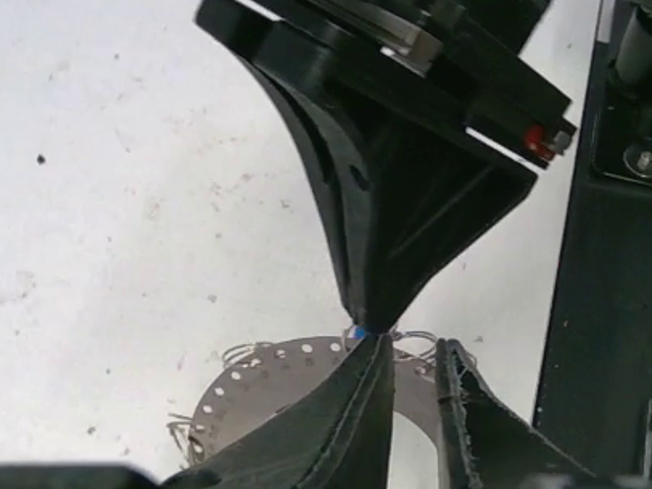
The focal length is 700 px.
**Question:** How far back from the lens is pixel (47, 433) in centimeters?
**Answer:** 37.8 cm

**Question:** Please report the distance between the lens and pixel (380, 417). Use centimeters.
**Answer:** 12.3 cm

**Question:** Which one is more distant from the lens: pixel (478, 303) or pixel (292, 449)?
**Answer:** Pixel (478, 303)

**Question:** Quick one: depth of pixel (305, 224) in centimeters?
**Answer:** 44.5 cm

**Question:** Give me the depth of pixel (488, 299). Use centimeters.
**Answer:** 40.8 cm

**Question:** Please estimate how far pixel (250, 217) lies from pixel (380, 417). Use centimeters.
**Answer:** 33.4 cm

**Question:** How far is pixel (250, 217) from where the picture was taken in centimeters?
**Answer:** 45.0 cm

